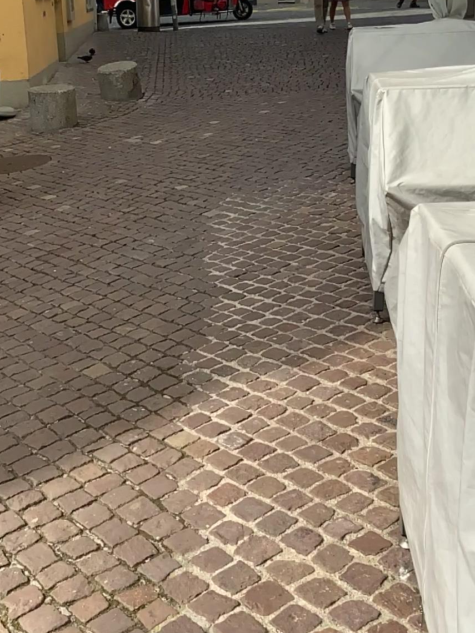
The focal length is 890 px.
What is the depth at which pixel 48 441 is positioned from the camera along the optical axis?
3.02 meters

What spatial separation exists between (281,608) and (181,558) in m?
0.34

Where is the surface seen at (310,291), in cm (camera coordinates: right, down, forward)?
(34, -11, 412)

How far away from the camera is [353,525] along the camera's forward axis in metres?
2.41

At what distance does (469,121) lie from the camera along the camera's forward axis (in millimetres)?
3419

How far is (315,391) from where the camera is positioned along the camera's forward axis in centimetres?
315

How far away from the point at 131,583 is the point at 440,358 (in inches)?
41.4

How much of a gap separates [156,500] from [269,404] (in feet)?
2.11

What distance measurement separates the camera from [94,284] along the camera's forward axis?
14.9 ft

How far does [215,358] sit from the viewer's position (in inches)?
138

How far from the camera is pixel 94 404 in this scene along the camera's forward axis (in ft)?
10.7

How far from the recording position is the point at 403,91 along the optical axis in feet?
11.5

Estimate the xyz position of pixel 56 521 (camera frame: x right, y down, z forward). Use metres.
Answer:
(-0.52, 0.59, 2.56)

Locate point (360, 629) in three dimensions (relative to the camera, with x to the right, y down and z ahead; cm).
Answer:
(28, 71, 204)

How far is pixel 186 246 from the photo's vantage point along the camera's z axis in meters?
4.93
